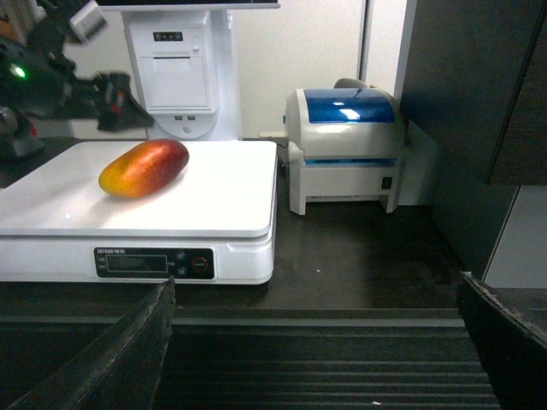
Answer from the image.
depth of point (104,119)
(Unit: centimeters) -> approx. 33 cm
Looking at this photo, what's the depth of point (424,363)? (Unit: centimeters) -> approx. 43 cm
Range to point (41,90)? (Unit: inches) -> approx. 12 in
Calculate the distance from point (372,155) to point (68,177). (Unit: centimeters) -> approx. 43 cm
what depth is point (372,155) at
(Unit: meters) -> approx. 0.51 m
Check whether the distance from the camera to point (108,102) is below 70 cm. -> yes
